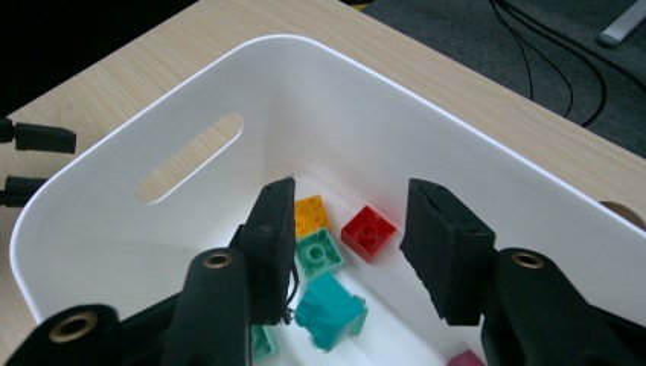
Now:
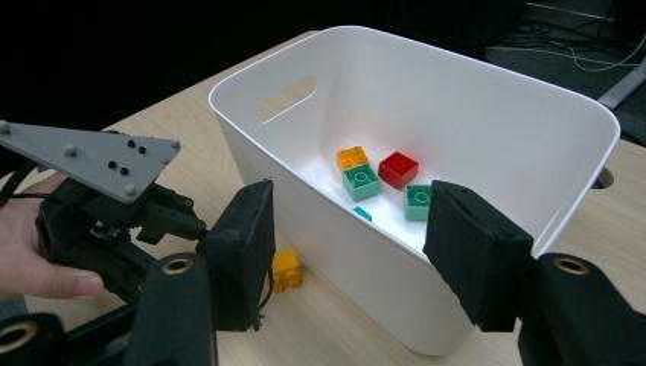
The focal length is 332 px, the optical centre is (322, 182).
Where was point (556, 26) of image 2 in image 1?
out of view
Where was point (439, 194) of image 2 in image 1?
on the gripper
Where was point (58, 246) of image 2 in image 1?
out of view
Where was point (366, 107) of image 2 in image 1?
[323, 146]
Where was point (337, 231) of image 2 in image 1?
out of view
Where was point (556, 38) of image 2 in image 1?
out of view
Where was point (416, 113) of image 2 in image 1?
[395, 174]
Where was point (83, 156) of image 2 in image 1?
out of view
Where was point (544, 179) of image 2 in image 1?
hidden
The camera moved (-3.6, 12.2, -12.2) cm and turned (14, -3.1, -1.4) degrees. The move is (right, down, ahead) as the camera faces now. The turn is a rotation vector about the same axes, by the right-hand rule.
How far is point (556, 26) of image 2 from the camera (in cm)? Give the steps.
Match in image 1: out of view, so can't triangulate
Estimated depth ≈ 194.5 cm
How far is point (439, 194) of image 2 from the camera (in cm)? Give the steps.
Match in image 1: it moves with the camera, so can't triangulate
Estimated depth ≈ 9.2 cm
